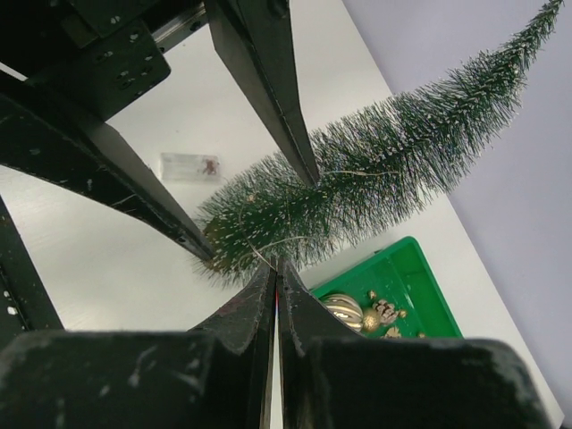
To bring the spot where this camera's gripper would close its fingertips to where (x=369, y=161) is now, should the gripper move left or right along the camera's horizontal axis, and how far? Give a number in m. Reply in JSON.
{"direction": "right", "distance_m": 0.071}

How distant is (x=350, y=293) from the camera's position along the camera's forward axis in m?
0.552

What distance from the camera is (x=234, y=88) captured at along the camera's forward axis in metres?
0.561

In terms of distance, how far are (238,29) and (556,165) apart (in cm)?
66.6

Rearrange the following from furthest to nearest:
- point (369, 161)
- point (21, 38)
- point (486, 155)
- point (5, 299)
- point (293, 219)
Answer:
point (486, 155)
point (5, 299)
point (293, 219)
point (369, 161)
point (21, 38)

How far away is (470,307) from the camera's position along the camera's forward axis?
0.680 meters

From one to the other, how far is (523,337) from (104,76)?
890 millimetres

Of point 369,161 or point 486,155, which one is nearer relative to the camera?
point 369,161

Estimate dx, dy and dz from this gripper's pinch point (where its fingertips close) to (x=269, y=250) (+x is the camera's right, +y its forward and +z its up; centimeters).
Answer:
(-1.2, 19.7, -1.2)

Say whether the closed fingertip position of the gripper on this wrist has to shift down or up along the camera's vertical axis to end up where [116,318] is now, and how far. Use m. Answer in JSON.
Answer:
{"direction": "down", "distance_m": 0.095}

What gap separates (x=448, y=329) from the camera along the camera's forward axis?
0.566m

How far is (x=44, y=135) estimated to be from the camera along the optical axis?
0.093 m

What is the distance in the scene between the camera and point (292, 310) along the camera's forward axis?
0.293ft

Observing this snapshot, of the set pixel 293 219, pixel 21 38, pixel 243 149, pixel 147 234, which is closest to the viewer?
pixel 21 38

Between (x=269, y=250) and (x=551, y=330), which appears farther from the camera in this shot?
(x=551, y=330)

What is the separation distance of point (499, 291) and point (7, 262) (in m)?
0.845

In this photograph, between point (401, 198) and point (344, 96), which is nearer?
point (401, 198)

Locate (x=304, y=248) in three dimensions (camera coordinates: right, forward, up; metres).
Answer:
(0.018, 0.348, -0.030)

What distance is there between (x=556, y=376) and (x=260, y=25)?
915mm

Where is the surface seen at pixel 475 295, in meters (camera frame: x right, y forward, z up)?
(0.381, 0.697, -0.156)

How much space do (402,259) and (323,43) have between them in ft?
1.465

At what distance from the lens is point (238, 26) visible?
0.108 m

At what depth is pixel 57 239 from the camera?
15.40 inches

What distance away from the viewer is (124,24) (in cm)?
11.0

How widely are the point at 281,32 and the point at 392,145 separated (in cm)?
17.9

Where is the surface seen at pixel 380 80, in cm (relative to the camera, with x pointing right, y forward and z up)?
(20.1, 74.1, 29.1)

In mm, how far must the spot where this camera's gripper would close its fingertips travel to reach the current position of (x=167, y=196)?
56
